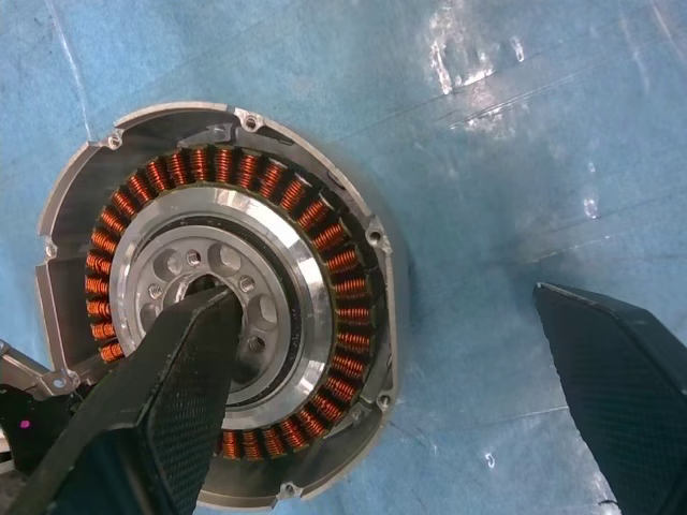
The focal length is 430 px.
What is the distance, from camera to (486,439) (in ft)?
0.388

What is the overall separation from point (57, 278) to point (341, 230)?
0.076 metres

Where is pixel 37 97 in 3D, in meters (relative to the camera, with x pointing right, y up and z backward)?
(-0.103, 0.055, -0.137)

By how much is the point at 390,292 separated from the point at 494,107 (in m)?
0.054

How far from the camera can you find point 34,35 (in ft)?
0.436

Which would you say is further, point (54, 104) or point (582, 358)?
point (54, 104)

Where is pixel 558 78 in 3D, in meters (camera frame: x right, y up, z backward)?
(0.049, 0.043, -0.097)

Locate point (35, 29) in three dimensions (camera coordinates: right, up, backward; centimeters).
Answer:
(-10.0, 7.4, -13.2)

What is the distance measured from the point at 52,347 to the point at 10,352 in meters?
0.011

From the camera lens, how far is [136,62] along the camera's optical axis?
125 millimetres

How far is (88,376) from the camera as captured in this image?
0.113 metres

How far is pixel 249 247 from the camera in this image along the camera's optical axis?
0.312 feet

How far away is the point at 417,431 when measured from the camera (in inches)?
4.86

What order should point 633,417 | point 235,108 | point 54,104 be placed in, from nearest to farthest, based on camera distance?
point 633,417 < point 235,108 < point 54,104

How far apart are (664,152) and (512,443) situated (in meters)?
0.083

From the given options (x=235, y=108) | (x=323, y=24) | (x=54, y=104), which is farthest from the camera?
(x=54, y=104)

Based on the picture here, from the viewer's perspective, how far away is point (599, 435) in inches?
2.93

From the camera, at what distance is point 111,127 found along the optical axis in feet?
0.435

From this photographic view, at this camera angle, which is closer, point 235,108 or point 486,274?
point 235,108

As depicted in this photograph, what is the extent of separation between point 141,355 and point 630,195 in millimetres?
109

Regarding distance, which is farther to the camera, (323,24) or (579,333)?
(323,24)

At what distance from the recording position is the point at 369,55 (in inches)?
4.24

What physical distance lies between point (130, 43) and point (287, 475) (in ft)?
0.431
